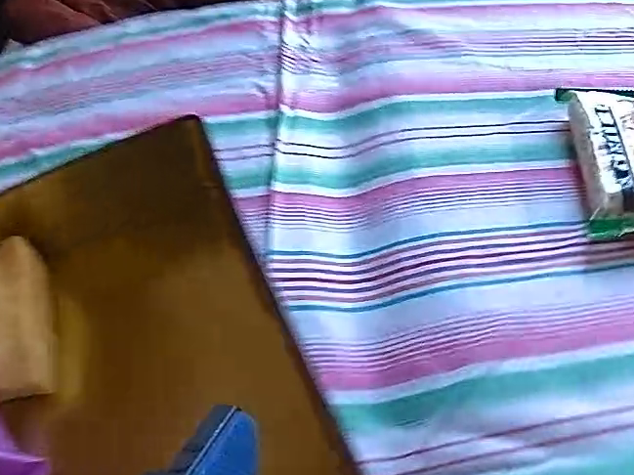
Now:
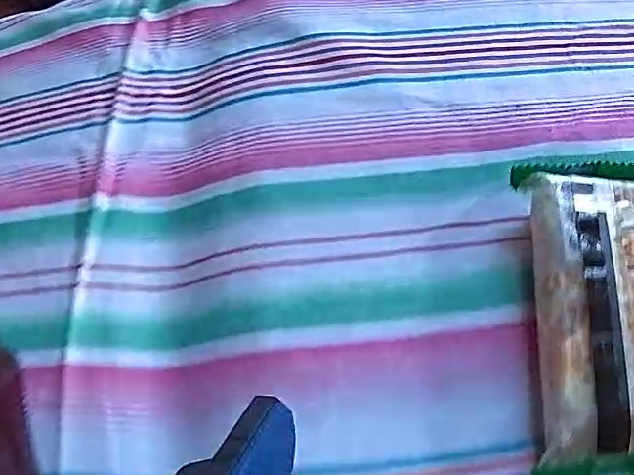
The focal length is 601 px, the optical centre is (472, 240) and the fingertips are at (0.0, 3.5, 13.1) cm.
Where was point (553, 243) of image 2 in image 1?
[583, 119]
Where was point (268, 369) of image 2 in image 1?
[420, 187]
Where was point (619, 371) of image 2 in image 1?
[630, 174]
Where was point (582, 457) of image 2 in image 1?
[615, 215]
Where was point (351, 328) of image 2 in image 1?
[469, 167]
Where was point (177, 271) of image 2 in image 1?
[346, 148]
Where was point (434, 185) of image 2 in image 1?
[508, 104]
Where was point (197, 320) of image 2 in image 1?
[366, 170]
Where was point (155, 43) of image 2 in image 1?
[301, 32]
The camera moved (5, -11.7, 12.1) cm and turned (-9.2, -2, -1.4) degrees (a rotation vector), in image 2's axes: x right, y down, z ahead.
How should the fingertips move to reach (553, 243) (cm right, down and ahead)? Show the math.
Match in image 1: (583, 119)
Lens distortion: small
Without the rotation = (583, 119) rotated by (9.2, 2, 1.4) degrees = (615, 16)
Shift in y = 16 − 243 = -227 px
Pixels from centre = 16 − 240 = -224 px
Depth = (focal length × move down − pixels from centre × move ahead) / shift = (601 × (-11.7) − (-224) × 12.1) / (-227) = (-7031.7 − (-2710.4)) / (-227) = -4321.3 / (-227) = 19.0 cm
Right of the camera = (x − centre x) × depth / focal length = (553 − 472) × 19.0 / 601 = 2.6 cm
Down from the camera = (y − centre y) × depth / focal length = (243 − 240) × 19.0 / 601 = 0.1 cm
From the fingertips = (right, down, depth) − fingertips = (2.6, 0.1, 19.0) − (0.0, 3.5, 13.1) = (2.6, -3.4, 5.9) cm
Between the fingers? no
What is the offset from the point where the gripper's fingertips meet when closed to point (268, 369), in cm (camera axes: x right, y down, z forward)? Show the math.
Match in image 1: (420, 187)
Lens distortion: significant, but it mostly cancels in the depth
Without the rotation = (420, 187) rotated by (9.2, 2, 1.4) degrees = (443, 87)
Shift in y = 87 − 369 = -282 px
Pixels from centre = 87 − 240 = -153 px
Depth = (focal length × move down − pixels from centre × move ahead) / shift = (601 × (-11.7) − (-153) × 12.1) / (-282) = (-7031.7 − (-1851.3)) / (-282) = -5180.4 / (-282) = 18.4 cm
Right of the camera ≈ -6.6 cm
Down from the camera ≈ 4.2 cm
From the fingertips = (right, down, depth) − fingertips = (-6.6, 4.2, 18.4) − (0.0, 3.5, 13.1) = (-6.6, 0.7, 5.3) cm
Between the fingers? no
